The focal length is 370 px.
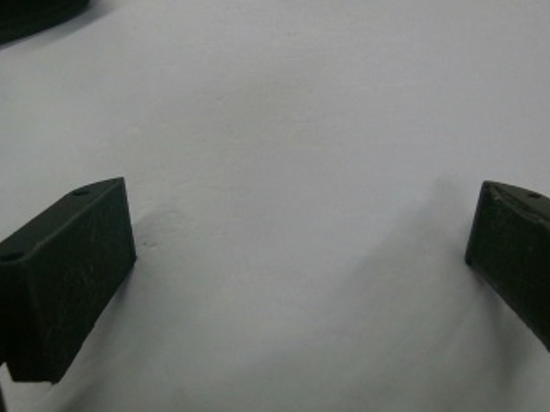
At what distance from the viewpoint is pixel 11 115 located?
117 millimetres

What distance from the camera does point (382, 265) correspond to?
100mm

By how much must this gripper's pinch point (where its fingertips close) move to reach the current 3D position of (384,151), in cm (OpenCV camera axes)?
(2.4, -1.9, 0.4)

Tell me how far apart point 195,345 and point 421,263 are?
6.3 centimetres

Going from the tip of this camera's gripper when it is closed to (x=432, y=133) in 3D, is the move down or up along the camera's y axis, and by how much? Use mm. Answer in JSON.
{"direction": "up", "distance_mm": 26}

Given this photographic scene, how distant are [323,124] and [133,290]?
75 millimetres

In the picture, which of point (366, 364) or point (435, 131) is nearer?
point (366, 364)

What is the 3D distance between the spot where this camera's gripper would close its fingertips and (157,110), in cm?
5.9

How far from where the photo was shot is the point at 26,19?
0.13m

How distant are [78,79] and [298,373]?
114 mm

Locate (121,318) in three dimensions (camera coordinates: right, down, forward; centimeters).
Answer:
(-3.8, 2.8, 9.3)

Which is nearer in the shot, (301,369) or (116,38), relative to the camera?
(301,369)

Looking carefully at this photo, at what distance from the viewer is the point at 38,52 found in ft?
0.42

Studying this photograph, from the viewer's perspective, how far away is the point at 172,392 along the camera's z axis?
0.282ft

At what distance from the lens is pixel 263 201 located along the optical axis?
0.352 ft

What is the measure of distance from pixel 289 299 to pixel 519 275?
5.1 centimetres

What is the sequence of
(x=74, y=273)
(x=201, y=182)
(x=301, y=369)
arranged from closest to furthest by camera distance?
1. (x=74, y=273)
2. (x=301, y=369)
3. (x=201, y=182)

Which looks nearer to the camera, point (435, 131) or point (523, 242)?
point (523, 242)

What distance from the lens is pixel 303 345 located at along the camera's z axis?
0.298 feet

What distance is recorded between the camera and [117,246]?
0.271 ft

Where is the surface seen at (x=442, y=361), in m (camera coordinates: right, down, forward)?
(0.041, 0.038, 0.090)

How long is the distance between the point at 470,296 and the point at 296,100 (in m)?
0.08

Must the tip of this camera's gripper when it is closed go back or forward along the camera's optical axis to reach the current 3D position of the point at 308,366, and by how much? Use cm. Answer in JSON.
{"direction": "back", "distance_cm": 2.2}

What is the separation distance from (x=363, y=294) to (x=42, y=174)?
0.320 ft

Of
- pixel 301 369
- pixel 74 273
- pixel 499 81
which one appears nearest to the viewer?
pixel 74 273

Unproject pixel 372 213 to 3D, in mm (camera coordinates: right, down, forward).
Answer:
(28, 2, 107)

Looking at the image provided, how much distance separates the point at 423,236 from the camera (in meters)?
0.10
